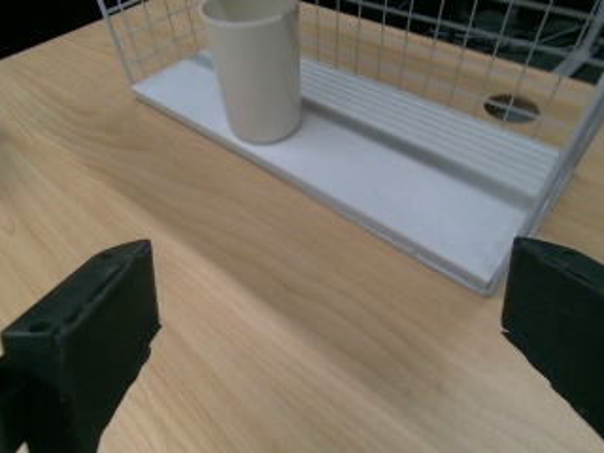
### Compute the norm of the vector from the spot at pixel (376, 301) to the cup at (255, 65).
Straight line: 7.2 in.

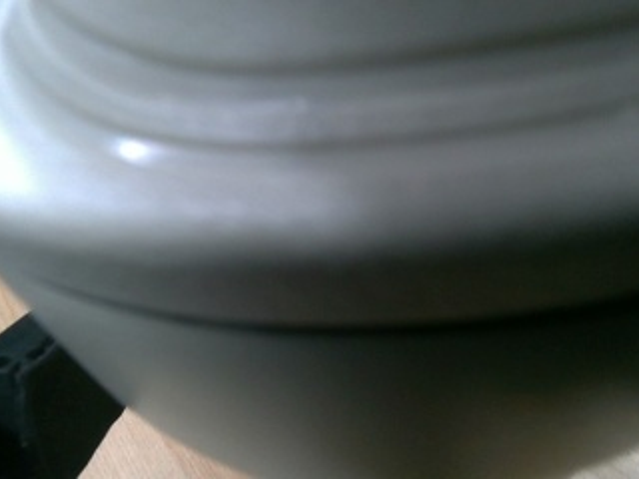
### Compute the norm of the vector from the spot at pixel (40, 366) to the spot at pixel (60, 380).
Straight line: 0.2 in.

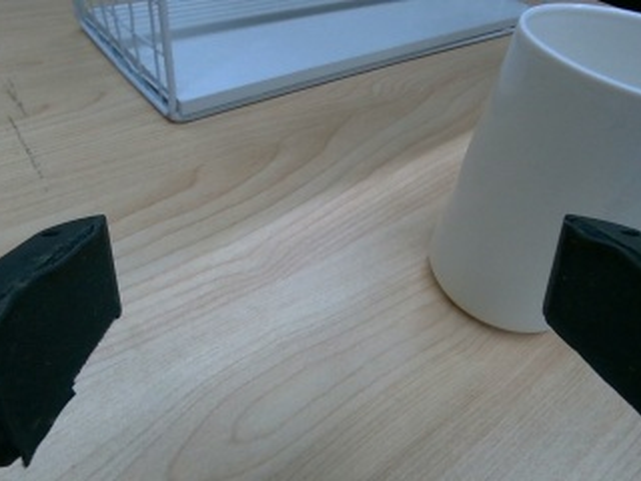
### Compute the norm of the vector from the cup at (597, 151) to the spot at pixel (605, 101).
Straight line: 0.5 in.

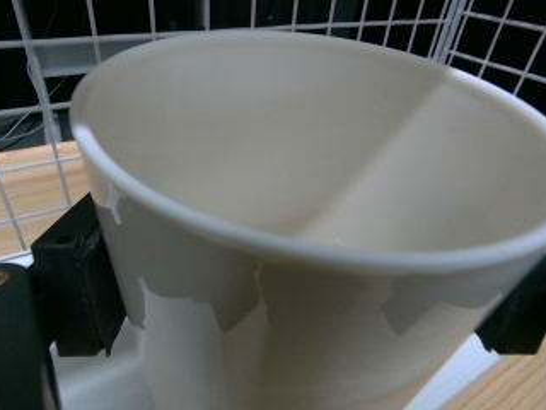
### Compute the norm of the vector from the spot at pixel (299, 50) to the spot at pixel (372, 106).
Straight line: 0.8 in.

